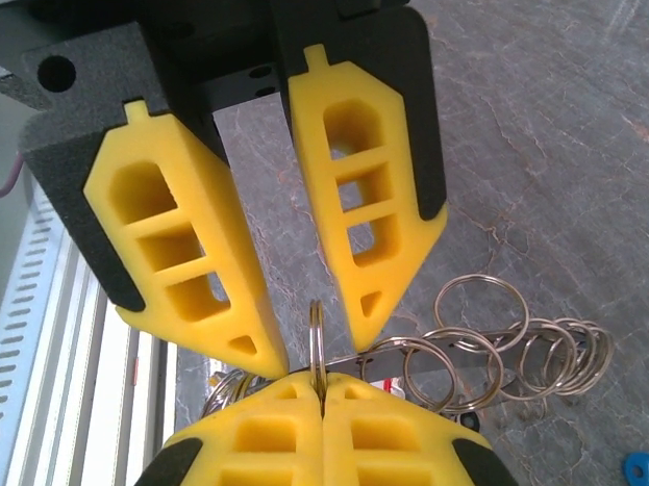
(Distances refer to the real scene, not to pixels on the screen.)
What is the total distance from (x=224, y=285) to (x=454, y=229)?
0.837ft

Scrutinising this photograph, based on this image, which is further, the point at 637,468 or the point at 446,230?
the point at 446,230

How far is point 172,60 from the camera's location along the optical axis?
0.090 meters

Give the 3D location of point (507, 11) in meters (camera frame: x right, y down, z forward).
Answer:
(0.200, -0.252, 0.437)

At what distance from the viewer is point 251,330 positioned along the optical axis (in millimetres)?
88

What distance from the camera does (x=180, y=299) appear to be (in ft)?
0.285

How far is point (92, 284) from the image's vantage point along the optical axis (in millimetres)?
323

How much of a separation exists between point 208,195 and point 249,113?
34.9 cm

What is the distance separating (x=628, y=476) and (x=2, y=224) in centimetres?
50.1

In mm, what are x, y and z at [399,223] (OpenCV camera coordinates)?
(16, -4, 85)

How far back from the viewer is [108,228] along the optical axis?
3.00 inches

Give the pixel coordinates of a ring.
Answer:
(316,343)

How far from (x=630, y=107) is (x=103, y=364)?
0.473m

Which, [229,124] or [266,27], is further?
[229,124]

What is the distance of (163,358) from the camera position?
0.287 meters

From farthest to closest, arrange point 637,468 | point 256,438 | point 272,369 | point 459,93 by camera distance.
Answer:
point 459,93 → point 637,468 → point 272,369 → point 256,438

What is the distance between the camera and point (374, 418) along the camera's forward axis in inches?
2.80

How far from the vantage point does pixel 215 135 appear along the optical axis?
12.1cm
